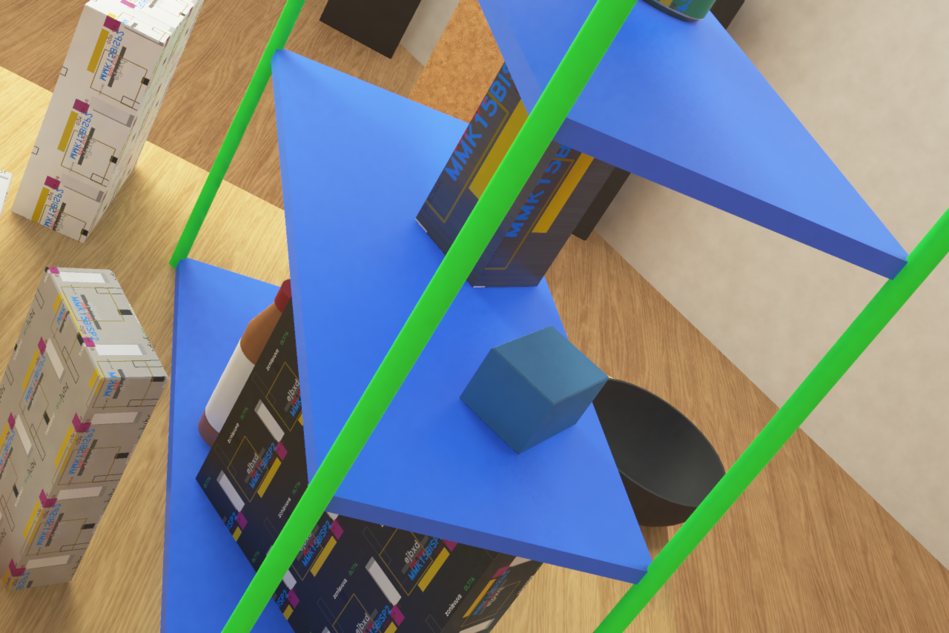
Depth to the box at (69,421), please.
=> 62.4 cm.
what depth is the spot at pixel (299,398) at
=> 73.1 cm.
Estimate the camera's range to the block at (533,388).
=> 62.4 cm.
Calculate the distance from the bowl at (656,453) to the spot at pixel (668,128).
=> 65.7 cm.
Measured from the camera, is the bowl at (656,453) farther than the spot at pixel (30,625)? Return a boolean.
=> True
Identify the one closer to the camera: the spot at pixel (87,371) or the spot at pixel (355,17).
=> The spot at pixel (87,371).
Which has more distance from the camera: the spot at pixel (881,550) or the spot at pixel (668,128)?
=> The spot at pixel (881,550).
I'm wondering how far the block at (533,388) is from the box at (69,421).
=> 24.6 cm.
